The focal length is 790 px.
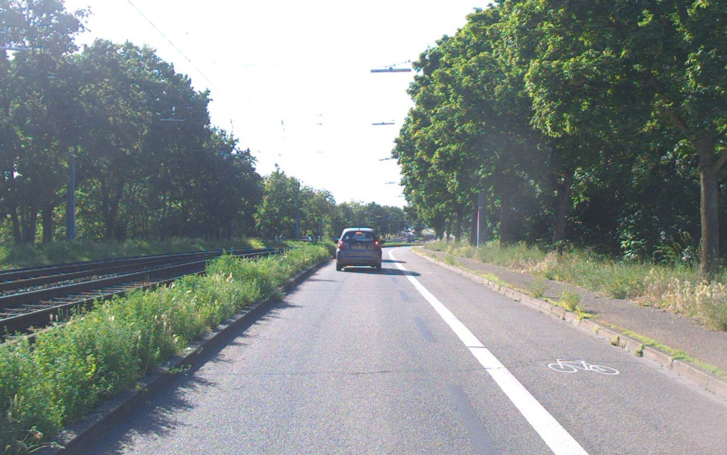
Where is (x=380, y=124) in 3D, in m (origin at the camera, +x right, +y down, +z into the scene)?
(1.25, -6.95, 56.14)

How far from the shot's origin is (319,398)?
7.07 m

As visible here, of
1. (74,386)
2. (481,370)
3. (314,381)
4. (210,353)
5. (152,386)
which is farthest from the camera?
(210,353)

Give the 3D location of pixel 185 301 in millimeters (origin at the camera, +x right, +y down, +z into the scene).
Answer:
(-2291, 908, 10276)

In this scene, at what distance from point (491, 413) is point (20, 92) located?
42731mm

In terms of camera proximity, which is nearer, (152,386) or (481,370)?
(152,386)

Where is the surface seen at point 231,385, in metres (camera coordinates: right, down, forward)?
(-1.27, 1.45, 7.66)

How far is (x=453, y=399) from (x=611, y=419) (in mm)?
1372

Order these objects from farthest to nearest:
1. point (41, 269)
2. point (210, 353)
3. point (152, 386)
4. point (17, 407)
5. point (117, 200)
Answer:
point (117, 200) > point (41, 269) > point (210, 353) > point (152, 386) > point (17, 407)

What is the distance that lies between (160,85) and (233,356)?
167 feet

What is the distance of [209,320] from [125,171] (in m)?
50.1

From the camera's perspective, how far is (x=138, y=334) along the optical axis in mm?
7411

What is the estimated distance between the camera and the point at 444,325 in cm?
1245

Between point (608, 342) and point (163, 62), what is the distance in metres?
62.8

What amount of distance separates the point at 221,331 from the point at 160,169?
57.5m

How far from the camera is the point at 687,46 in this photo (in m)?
12.8

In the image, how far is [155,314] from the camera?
882 centimetres

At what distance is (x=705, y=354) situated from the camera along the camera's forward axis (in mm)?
9426

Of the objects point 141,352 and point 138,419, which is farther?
point 141,352

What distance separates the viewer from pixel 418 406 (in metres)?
6.93

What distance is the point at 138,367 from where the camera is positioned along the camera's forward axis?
7145 mm

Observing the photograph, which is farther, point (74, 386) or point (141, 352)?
point (141, 352)

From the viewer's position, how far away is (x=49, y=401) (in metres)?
5.39
